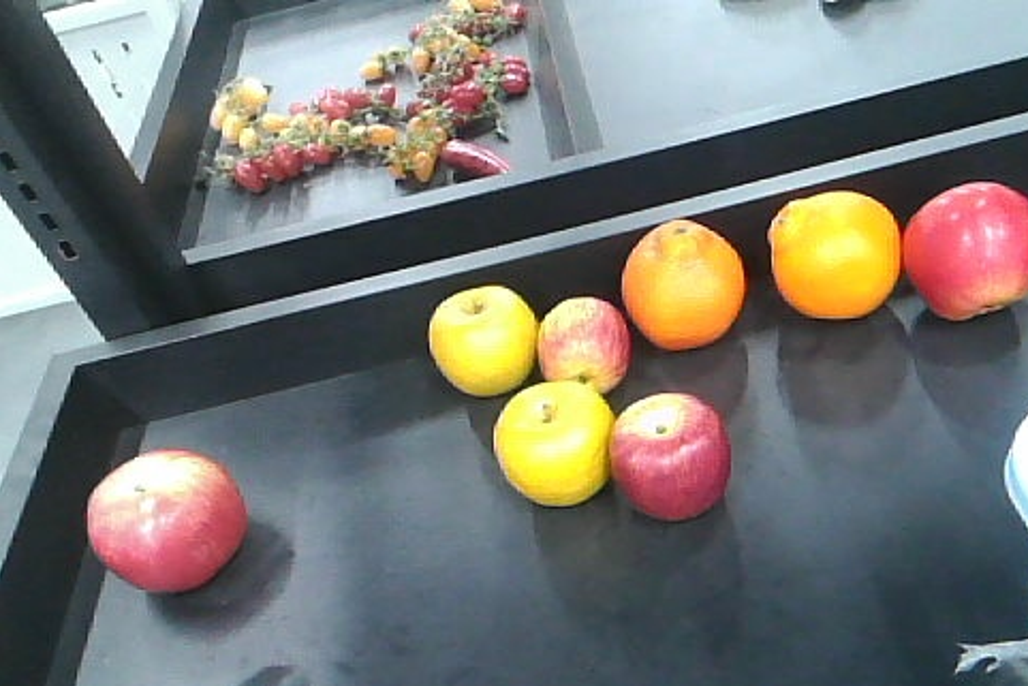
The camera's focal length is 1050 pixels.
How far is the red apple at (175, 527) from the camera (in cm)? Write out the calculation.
Real span ≈ 8.9 cm
Opposite edges: (117, 468), (218, 570)
Apparent span = √((218 − 117)² + (570 − 468)²) = 144 px
Depth = focal length × real span / apparent span = 1050 × 8.9 / 144 = 64.9 cm
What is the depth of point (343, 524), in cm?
73.0
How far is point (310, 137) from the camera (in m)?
1.09
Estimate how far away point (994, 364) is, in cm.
72.6
